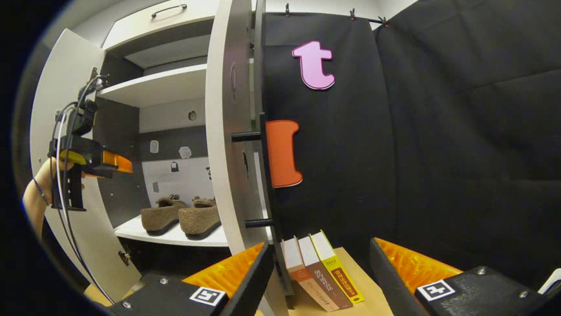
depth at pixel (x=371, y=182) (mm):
951
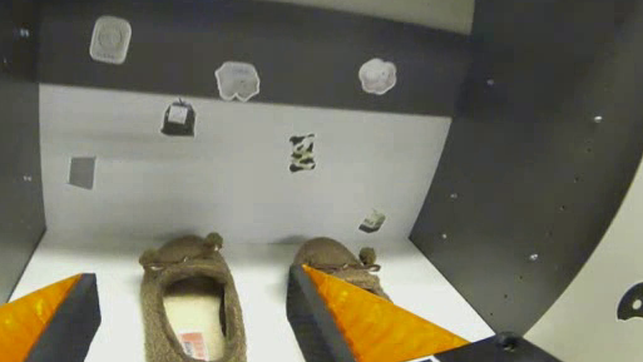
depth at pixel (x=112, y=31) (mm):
360
